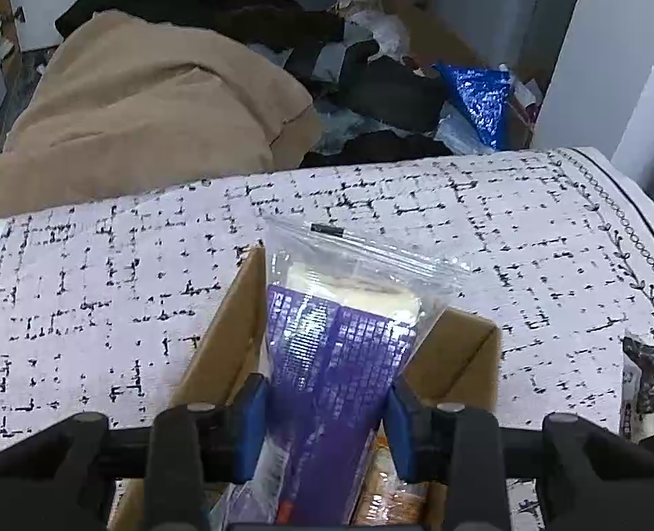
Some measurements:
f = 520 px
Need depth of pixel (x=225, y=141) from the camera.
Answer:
25.7 inches.
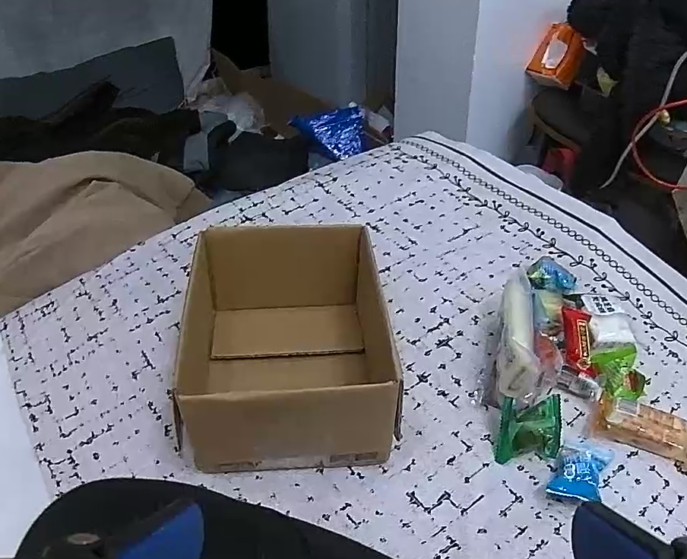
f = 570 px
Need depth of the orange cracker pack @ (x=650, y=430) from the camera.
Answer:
16.6 inches.
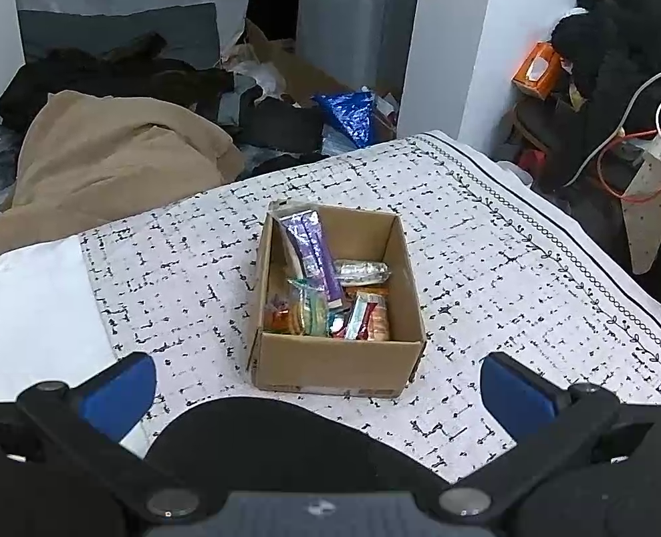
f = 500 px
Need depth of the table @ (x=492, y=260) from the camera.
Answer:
27.3 inches.
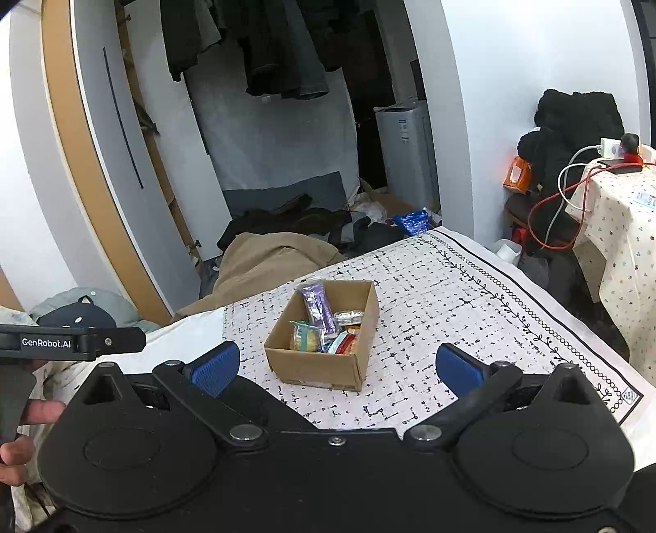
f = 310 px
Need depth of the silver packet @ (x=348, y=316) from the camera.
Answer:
23.7 inches.
